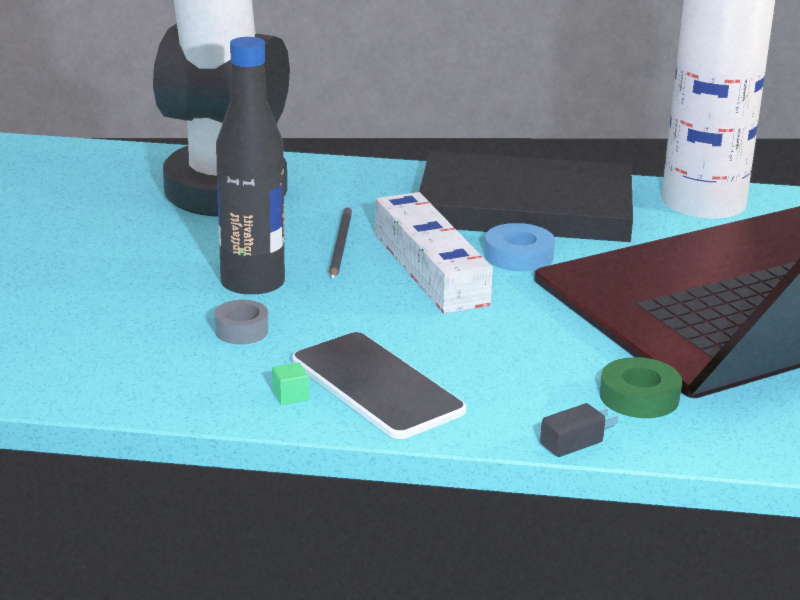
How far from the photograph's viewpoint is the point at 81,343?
1348 millimetres

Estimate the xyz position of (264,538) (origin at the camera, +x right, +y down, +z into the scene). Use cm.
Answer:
(-23.1, 40.7, 266.9)

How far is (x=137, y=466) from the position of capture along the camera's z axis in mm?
2851

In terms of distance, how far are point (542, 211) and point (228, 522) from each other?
1.325 m

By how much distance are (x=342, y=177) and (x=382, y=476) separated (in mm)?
528

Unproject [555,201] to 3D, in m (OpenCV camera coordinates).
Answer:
(0.156, -0.099, 1.570)

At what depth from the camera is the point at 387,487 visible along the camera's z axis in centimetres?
281.1

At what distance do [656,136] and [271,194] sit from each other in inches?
120.21

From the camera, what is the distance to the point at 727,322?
1383 millimetres

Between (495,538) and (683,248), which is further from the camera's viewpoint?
(495,538)

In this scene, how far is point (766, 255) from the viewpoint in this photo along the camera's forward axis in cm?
150.6

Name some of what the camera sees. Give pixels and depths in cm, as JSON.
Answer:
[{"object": "bottle", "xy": [250, 179], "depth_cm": 138.1}]

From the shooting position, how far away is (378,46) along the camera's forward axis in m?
4.146

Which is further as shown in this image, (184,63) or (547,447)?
(184,63)

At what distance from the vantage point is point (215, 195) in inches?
61.65

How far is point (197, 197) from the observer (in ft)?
5.154

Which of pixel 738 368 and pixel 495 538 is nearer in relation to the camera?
pixel 738 368

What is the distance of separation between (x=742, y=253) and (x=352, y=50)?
108.20 inches
